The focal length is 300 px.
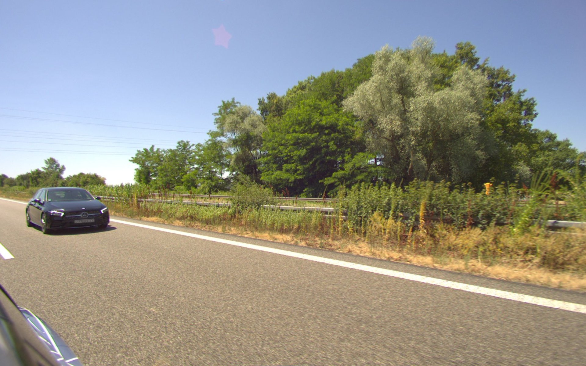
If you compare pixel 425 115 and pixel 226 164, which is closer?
pixel 425 115

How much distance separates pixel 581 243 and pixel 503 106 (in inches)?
1774

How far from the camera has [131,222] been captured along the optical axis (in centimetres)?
1252

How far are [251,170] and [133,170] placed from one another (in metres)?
32.4

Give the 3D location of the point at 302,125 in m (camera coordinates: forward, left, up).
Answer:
(41.23, -1.93, 7.43)

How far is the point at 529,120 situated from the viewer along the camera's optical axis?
43.0m

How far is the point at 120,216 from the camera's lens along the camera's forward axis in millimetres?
15055

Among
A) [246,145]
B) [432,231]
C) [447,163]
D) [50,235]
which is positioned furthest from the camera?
[246,145]

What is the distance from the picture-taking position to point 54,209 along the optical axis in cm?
1205

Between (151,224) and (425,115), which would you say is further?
(425,115)

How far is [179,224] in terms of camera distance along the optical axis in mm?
11445

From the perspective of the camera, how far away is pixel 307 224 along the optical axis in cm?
902

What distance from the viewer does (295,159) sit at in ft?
137

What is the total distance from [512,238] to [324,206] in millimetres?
4658

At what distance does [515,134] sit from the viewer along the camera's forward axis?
45.0 meters

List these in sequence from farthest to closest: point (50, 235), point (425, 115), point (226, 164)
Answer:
point (226, 164)
point (425, 115)
point (50, 235)

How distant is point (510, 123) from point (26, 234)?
156 feet

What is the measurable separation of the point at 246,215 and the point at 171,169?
49.8 meters

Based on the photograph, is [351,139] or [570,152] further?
[570,152]

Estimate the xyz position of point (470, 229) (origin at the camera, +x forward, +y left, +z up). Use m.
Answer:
(6.33, -3.79, -0.96)

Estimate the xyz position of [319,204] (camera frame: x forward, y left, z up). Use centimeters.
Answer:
(981, -100, -72)

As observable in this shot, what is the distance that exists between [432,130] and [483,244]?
27401 millimetres

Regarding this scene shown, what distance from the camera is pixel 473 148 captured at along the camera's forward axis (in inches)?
1136
